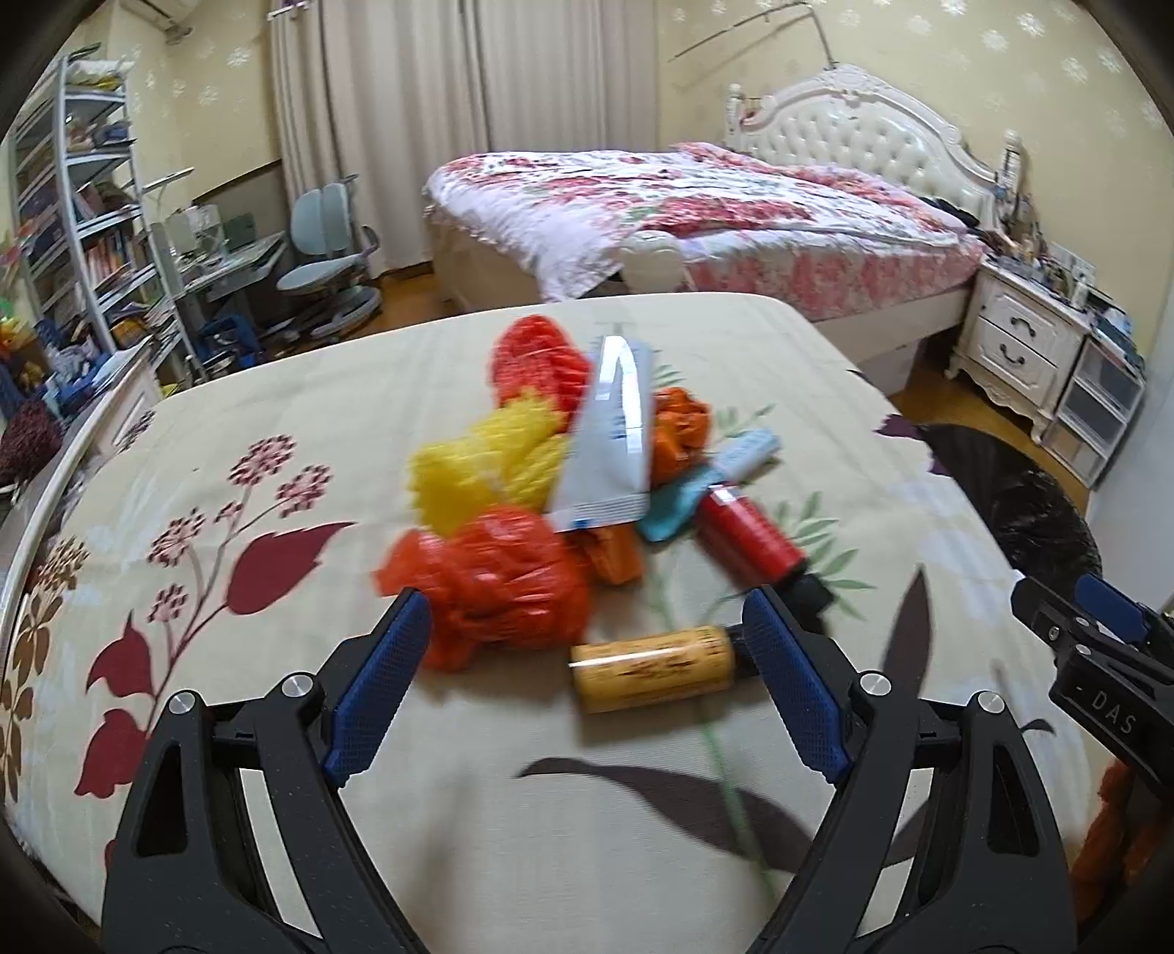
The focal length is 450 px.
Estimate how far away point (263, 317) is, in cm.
208.7
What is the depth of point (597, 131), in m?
2.397
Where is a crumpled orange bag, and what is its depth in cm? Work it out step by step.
Position in the image: (507, 588)
Endpoints: (466, 523), (498, 646)
Apparent size = sqrt((498 - 466)**2 + (646 - 523)**2) = 127 px
Real size ~ 4.2 cm
Depth = focal length * real size / apparent size = 450 * 4.2 / 127 = 14.9 cm
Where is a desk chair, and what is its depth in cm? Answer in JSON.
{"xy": [331, 243], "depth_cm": 187.6}
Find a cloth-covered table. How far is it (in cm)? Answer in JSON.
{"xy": [257, 412], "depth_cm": 30.3}
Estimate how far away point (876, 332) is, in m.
1.007
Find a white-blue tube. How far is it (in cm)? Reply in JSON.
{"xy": [610, 441], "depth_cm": 16.8}
